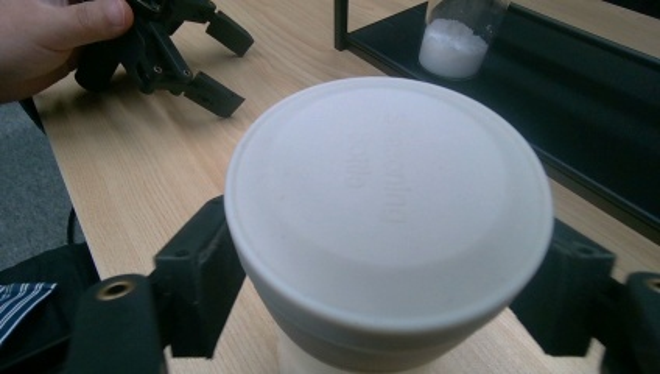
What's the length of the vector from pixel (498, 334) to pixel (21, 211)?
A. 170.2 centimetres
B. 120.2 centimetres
B

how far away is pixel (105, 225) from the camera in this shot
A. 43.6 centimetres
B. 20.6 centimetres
B

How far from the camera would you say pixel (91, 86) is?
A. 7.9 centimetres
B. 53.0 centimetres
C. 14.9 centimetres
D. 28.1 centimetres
D

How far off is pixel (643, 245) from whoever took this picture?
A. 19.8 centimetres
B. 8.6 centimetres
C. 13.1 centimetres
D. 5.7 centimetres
A

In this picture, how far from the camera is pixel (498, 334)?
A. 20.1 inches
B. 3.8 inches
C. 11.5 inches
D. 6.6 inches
D

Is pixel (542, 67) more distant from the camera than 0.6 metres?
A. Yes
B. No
B

